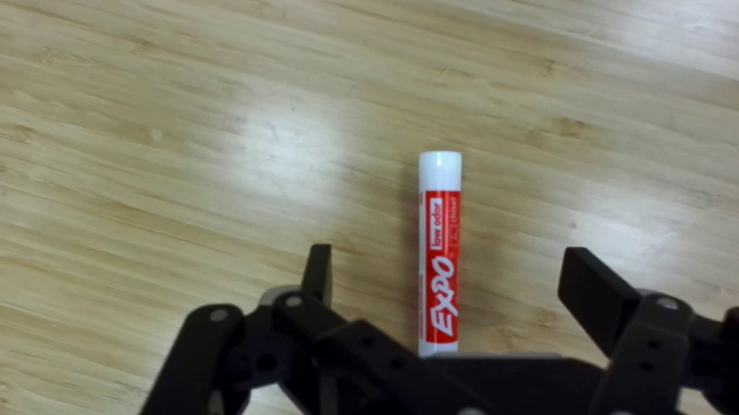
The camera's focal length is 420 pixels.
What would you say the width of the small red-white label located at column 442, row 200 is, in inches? 0.5 in.
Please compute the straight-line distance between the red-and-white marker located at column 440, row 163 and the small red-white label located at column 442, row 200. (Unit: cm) 1.5 cm.
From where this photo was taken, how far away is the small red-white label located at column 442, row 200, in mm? 173 mm.
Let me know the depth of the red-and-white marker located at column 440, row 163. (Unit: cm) 17.3 cm.
